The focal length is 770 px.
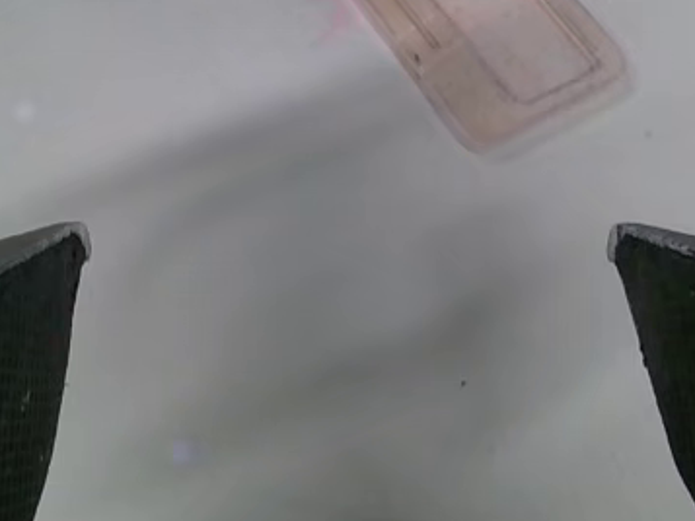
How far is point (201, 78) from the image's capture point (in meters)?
0.223

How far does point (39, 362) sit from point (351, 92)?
0.532 ft

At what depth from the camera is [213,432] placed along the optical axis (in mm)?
180

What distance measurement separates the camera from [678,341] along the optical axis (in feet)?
0.301

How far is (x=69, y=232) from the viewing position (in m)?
0.097

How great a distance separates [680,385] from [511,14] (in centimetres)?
18.6

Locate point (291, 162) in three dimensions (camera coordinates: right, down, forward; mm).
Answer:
(-16, -28, 217)

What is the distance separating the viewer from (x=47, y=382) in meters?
0.087

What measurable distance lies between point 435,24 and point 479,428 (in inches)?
5.07

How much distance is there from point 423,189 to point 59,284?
0.465 feet

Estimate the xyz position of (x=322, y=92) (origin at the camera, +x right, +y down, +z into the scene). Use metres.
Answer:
(-0.008, -0.051, 0.228)

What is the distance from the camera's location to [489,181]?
0.224 m

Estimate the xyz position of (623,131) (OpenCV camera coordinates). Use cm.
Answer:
(8.4, -4.0, 23.8)

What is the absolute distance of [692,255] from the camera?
88mm

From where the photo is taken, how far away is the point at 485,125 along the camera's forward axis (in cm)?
23.2

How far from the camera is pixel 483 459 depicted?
0.609 ft
